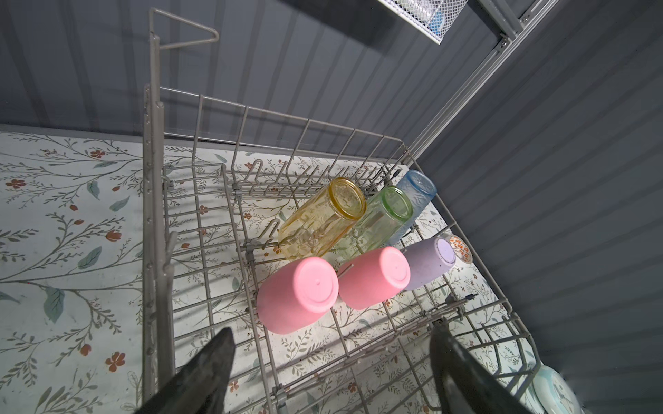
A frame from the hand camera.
<question>Suppose the lilac tumbler at pixel (429,255) stays put and the pink tumbler at pixel (298,294) is blown away from it. Would the pink tumbler at pixel (298,294) drift to the right in the photo?</question>
<answer>no</answer>
<question>Which of the pink tumbler at pixel (298,294) or the lilac tumbler at pixel (429,255) could the wrist camera touch with a longer straight move?</question>
<answer>the lilac tumbler</answer>
<question>From the camera, which is not to the left of the other, the lilac tumbler at pixel (429,255) or the pink tumbler at pixel (298,294)?</question>
<answer>the lilac tumbler</answer>
